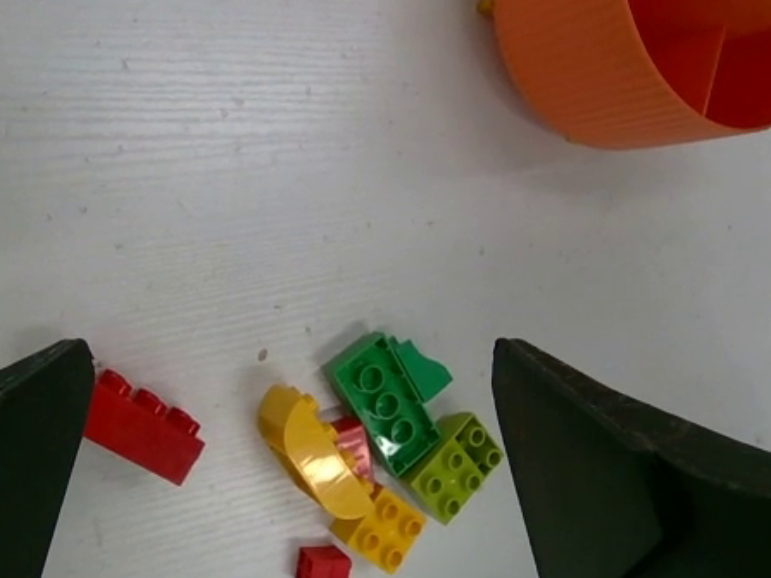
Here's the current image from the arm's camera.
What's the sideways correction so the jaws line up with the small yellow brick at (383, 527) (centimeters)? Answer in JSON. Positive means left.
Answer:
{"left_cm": -3.8}
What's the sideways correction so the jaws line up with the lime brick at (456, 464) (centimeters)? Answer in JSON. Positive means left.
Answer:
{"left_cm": -7.5}
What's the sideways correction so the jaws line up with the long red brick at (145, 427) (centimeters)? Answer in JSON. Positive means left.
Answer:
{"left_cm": 5.7}
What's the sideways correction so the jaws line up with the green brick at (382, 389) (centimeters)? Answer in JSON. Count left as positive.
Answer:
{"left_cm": -3.9}
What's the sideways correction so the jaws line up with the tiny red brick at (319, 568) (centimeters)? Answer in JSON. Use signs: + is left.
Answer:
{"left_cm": -0.9}
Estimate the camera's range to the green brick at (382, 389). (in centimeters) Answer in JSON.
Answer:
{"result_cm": 32.0}
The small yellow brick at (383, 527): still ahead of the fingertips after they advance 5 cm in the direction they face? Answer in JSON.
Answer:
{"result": false}
